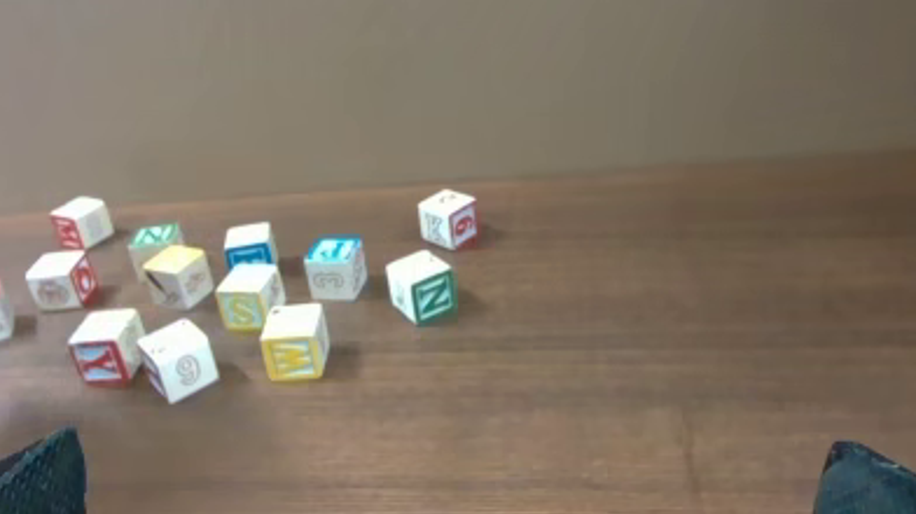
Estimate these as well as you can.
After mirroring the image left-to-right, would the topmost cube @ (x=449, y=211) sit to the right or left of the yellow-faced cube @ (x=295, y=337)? left
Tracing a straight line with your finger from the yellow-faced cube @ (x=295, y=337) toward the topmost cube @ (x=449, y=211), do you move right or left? right
